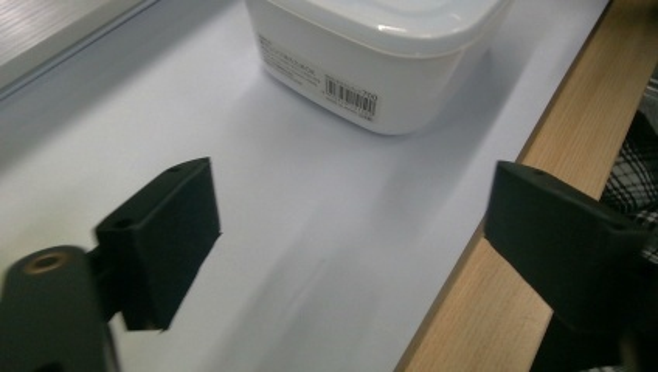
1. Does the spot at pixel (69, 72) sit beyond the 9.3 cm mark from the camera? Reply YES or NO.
YES
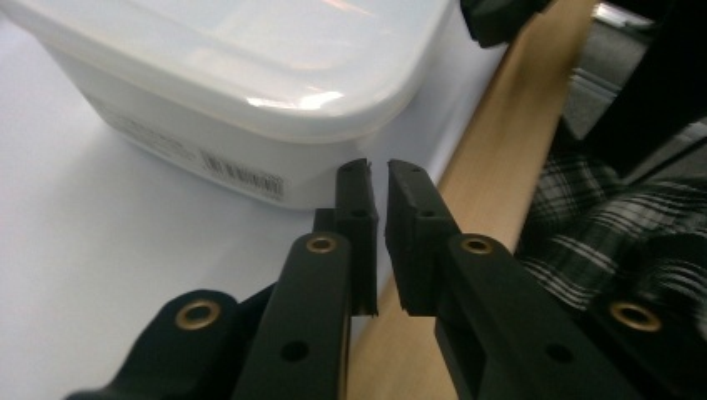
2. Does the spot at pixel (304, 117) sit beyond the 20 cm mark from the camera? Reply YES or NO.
NO
